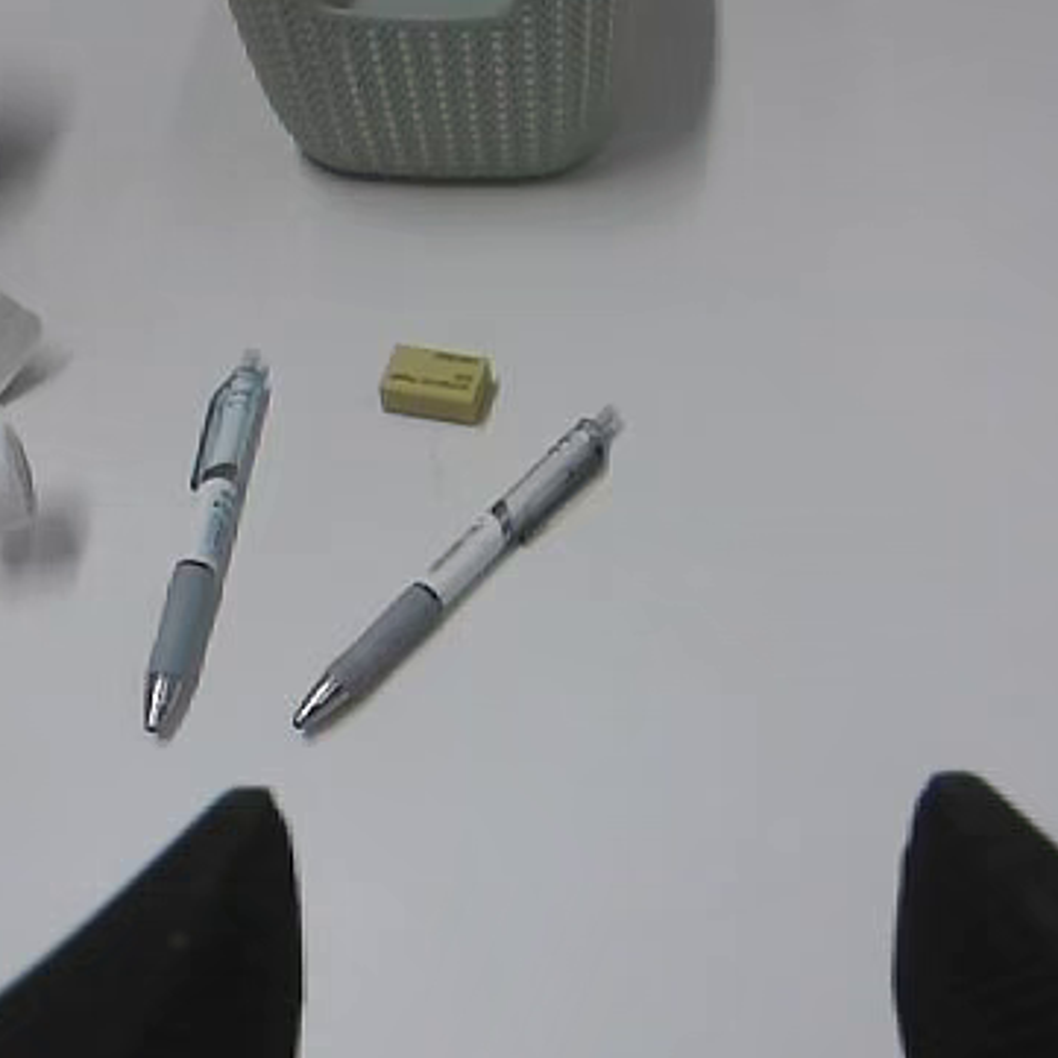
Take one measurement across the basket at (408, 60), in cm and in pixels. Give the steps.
Real span ≈ 12.9 cm
Opposite edges: (250, 61), (619, 61)
Span in the image = 619 - 250 = 369 px
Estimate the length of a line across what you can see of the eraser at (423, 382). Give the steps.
Real span ≈ 3.5 cm
Opposite edges: (385, 376), (492, 394)
Span in the image = √((492 - 385)² + (394 - 376)²) = 109 px
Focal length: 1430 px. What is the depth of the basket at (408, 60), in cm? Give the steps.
Depth = focal length × real span / span in the image = 1430 × 12.9 / 369 = 50.0 cm
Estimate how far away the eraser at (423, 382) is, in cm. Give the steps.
Depth = focal length × real span / span in the image = 1430 × 3.5 / 109 = 45.9 cm
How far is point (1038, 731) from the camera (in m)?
0.391
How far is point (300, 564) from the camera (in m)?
0.429
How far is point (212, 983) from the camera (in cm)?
9.6
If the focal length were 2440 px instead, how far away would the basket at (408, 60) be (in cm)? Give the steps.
Depth = focal length × real span / span in the image = 2440 × 12.9 / 369 = 85.3 cm
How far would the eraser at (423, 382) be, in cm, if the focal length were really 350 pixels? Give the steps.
Depth = focal length × real span / span in the image = 350 × 3.5 / 109 = 11.2 cm
